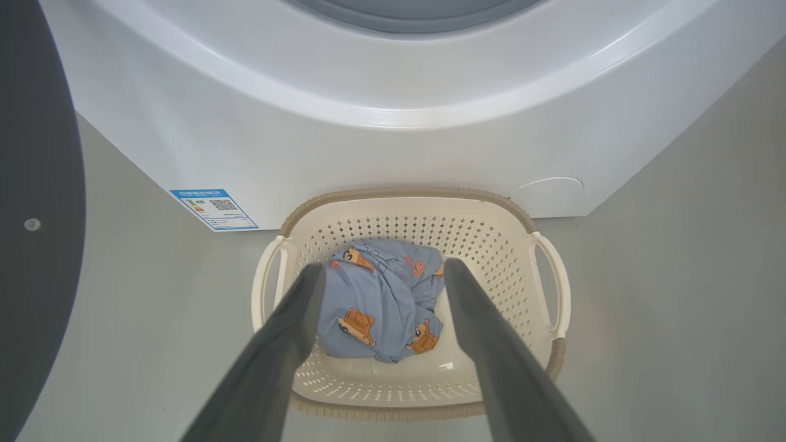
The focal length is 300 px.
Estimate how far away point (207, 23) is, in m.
0.20
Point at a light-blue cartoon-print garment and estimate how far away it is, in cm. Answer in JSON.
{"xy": [380, 306], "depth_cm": 37.4}
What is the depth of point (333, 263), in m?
0.39
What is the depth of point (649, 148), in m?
0.33
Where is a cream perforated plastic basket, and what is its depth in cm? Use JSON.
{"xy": [412, 196], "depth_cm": 35.9}
